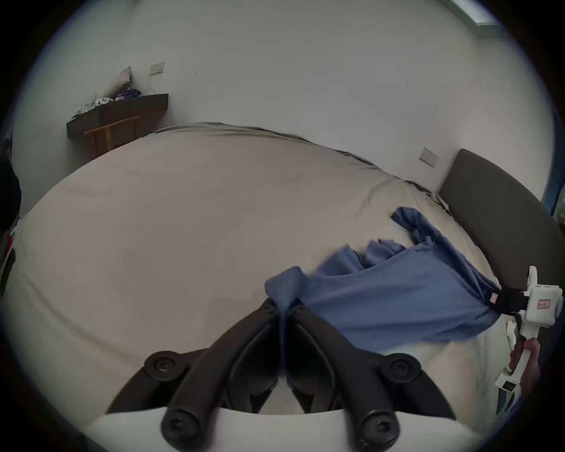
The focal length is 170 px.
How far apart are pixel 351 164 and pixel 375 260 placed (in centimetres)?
68.1

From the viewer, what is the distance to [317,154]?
0.732m

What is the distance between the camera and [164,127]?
0.990 metres

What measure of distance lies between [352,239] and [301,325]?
244 mm

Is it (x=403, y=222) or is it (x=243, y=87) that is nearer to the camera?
(x=403, y=222)

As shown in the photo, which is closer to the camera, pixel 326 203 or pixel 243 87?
pixel 326 203

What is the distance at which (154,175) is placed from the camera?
1.024 ft

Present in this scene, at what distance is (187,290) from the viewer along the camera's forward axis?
0.153 m

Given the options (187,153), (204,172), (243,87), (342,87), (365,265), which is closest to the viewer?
(365,265)

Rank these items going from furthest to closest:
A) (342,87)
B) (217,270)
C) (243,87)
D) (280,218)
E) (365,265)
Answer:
(243,87) → (342,87) → (280,218) → (365,265) → (217,270)

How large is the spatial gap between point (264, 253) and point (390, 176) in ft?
3.410

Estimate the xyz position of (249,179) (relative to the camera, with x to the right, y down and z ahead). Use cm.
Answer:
(-7.8, -11.2, 37.9)

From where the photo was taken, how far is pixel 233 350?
0.054m

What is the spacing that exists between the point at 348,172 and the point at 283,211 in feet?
1.504

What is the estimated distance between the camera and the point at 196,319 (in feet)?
0.434

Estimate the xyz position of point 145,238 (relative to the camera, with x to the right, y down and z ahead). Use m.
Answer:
(-0.194, 0.016, 0.184)

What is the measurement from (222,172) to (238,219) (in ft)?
0.610

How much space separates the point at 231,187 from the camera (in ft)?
1.091

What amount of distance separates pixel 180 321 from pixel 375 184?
0.733m

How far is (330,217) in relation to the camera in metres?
0.329

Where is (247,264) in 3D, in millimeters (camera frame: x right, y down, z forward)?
(-43, 47, 200)

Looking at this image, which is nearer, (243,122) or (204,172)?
(204,172)

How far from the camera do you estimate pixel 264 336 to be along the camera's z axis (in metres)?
0.072
